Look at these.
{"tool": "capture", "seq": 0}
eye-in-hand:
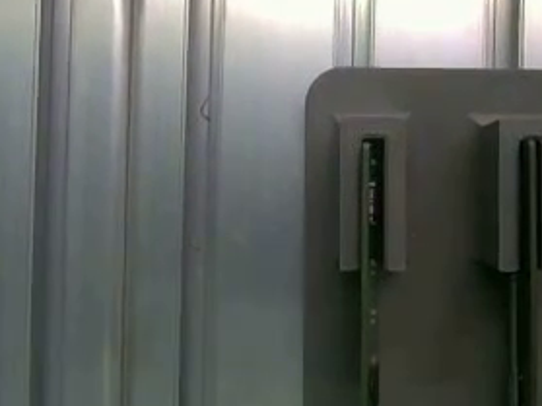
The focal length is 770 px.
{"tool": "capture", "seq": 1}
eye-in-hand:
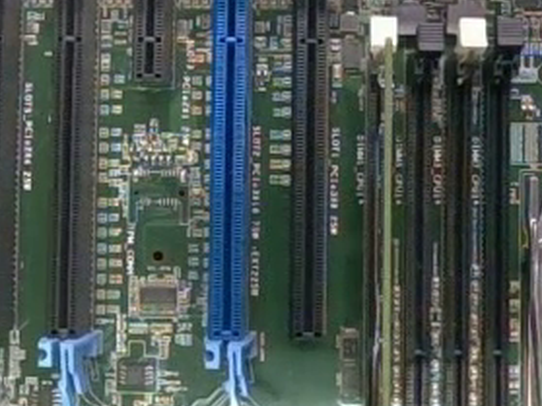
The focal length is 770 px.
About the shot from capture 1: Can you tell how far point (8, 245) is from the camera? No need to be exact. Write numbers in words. twenty-one centimetres
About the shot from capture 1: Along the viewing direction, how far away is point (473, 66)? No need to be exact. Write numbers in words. nineteen centimetres
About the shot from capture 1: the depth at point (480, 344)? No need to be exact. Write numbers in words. twenty centimetres
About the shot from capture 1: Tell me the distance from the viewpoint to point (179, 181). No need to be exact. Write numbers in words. twenty-one centimetres
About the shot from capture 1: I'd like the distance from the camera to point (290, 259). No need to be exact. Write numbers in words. twenty centimetres
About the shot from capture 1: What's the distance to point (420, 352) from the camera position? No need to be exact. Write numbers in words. twenty centimetres
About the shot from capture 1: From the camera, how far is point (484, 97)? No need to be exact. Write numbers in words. twenty centimetres
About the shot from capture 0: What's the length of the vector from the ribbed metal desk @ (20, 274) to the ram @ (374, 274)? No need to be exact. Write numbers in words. ten centimetres
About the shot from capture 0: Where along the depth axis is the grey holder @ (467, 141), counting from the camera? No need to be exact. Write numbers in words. nineteen centimetres
